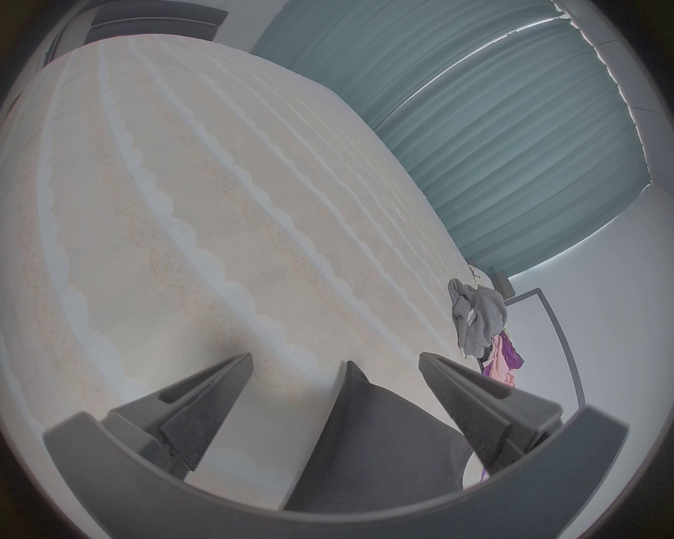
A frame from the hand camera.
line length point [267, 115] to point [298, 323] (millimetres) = 297
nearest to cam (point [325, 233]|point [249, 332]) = point [249, 332]
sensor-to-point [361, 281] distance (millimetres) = 192
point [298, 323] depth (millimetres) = 125
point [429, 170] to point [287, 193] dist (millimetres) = 1408
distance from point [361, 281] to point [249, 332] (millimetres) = 124
